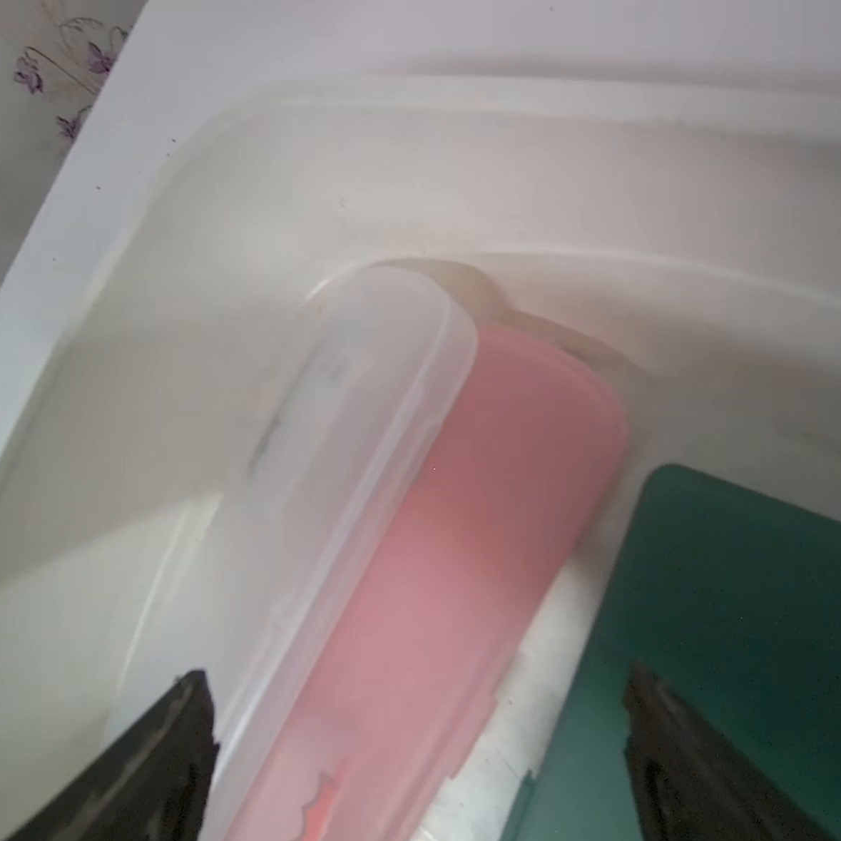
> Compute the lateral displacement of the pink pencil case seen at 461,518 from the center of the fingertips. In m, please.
Right by 0.014 metres
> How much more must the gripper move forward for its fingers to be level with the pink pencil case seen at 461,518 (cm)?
7.8 centimetres
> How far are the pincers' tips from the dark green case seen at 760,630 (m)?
0.084 metres
